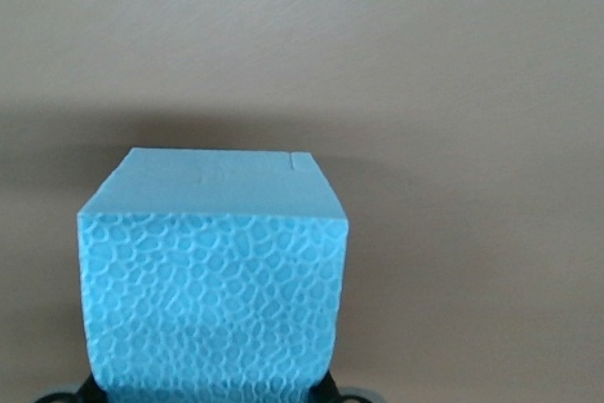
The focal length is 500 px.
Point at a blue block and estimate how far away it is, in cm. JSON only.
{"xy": [213, 248], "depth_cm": 11.6}
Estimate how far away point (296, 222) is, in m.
0.114
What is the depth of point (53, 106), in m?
0.179
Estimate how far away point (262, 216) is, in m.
0.114
